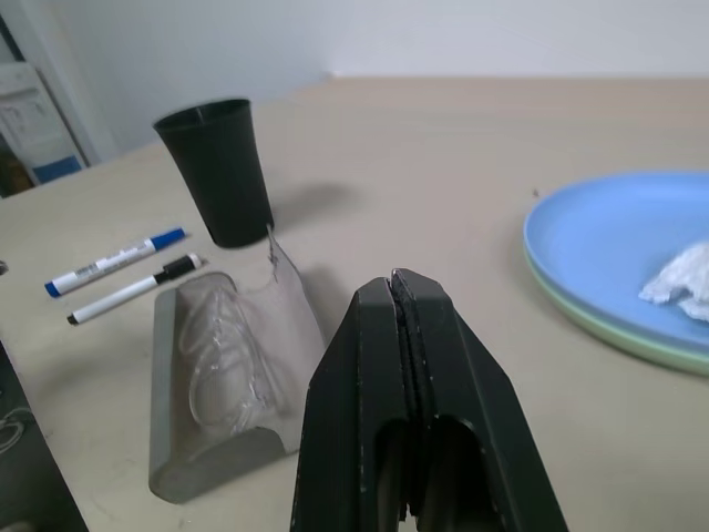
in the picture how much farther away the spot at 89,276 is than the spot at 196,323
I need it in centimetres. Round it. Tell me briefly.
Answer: 13 cm farther.
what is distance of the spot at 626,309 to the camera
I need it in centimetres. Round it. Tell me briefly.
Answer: Roughly 23 cm.
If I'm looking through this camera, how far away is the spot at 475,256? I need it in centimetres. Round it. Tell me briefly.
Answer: About 31 cm.
